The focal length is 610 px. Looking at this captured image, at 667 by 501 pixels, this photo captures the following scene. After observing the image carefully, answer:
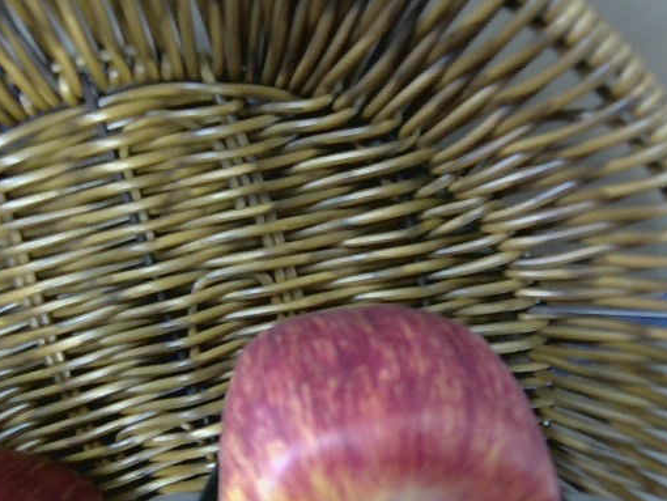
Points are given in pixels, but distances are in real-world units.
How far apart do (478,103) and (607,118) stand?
3.0 centimetres

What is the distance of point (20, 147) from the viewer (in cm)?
15.9

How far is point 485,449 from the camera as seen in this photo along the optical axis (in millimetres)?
107

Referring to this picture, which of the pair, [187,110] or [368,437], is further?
[187,110]

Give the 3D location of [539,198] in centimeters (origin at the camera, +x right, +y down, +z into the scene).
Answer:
(5.3, -1.3, 15.9)

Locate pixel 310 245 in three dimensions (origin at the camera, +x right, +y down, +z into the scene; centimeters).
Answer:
(-0.6, -0.1, 17.2)

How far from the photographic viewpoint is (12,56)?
0.15 meters

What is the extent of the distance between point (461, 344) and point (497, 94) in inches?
2.57

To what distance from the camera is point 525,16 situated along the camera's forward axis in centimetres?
13.1

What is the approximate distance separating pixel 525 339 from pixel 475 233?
1.36 inches

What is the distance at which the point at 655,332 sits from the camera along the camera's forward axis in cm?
15.7

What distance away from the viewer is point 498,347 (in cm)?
17.8

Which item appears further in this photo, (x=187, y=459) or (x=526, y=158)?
(x=187, y=459)

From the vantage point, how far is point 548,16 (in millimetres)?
128

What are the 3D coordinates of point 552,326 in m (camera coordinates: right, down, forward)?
(0.062, 0.022, 0.175)

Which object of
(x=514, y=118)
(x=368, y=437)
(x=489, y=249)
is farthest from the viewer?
(x=489, y=249)

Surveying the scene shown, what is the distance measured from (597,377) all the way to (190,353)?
115 mm

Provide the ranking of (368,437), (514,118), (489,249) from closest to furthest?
(368,437)
(514,118)
(489,249)

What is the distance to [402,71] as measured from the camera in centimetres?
15.6

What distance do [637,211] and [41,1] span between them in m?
0.15

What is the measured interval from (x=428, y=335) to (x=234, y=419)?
0.04 m

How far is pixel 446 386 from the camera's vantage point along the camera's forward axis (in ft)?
0.36

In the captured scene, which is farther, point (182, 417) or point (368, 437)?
point (182, 417)
